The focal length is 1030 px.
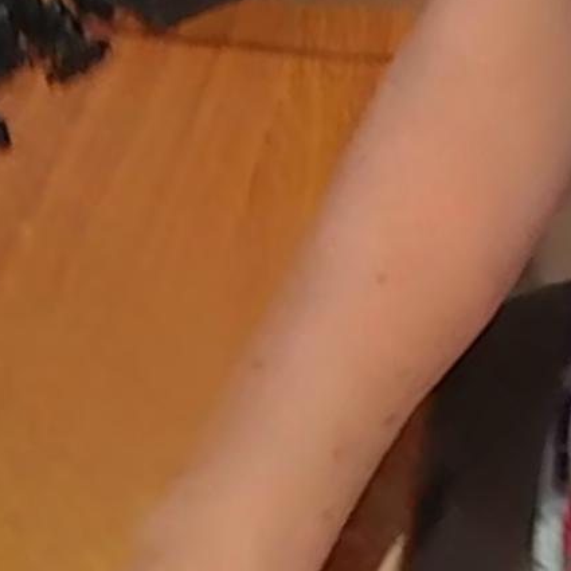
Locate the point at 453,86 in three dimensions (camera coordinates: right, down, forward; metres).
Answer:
(0.052, -0.061, 0.310)

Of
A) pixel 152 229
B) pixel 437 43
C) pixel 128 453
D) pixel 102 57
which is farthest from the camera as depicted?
pixel 102 57

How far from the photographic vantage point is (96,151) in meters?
0.47

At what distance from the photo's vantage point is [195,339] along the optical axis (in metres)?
0.41

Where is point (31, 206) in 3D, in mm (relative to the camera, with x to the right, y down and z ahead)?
(-110, -35, 459)

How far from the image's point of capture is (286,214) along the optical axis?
439 millimetres

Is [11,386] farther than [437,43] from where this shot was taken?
Yes

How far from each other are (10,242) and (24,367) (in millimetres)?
64

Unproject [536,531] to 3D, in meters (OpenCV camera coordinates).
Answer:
(0.106, 0.103, 0.437)

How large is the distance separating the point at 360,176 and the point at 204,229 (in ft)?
0.45

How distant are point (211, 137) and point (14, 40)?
0.414 ft

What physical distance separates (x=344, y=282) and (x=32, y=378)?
6.10 inches

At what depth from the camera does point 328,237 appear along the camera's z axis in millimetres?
316

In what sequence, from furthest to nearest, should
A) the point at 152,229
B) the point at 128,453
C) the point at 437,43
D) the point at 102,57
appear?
the point at 102,57, the point at 152,229, the point at 128,453, the point at 437,43

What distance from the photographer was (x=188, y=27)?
0.51 m

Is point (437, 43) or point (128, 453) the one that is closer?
point (437, 43)

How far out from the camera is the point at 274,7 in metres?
0.51

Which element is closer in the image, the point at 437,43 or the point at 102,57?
the point at 437,43

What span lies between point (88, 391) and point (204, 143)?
0.13 meters

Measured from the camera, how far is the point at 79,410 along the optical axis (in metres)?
0.40

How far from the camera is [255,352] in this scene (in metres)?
0.32

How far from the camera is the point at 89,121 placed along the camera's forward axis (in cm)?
48.6

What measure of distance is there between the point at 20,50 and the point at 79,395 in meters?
0.20
